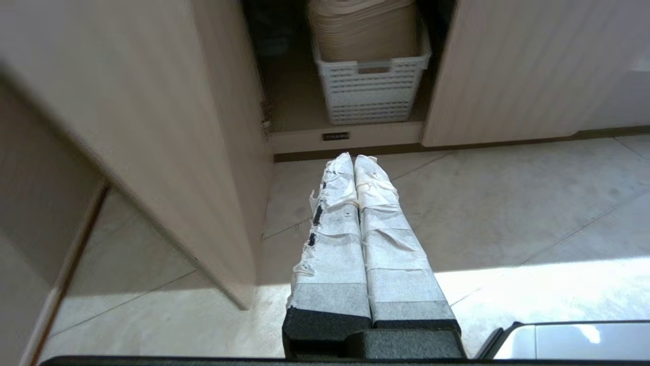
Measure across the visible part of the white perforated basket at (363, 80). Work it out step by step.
Physical size ≈ 23.7 cm
Edge pixels: (322, 86), (422, 72)
Size in the image = sqrt((422 - 322)^2 + (86 - 72)^2) = 101 px
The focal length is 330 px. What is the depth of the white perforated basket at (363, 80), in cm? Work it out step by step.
Distance = focal length * physical size / size in the image = 330 * 23.7 / 101 = 77.4 cm
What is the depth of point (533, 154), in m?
0.903
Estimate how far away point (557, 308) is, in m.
0.672
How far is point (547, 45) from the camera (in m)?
0.647
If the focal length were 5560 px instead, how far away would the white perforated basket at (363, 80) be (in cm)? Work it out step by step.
Distance = focal length * physical size / size in the image = 5560 * 23.7 / 101 = 1304.7 cm
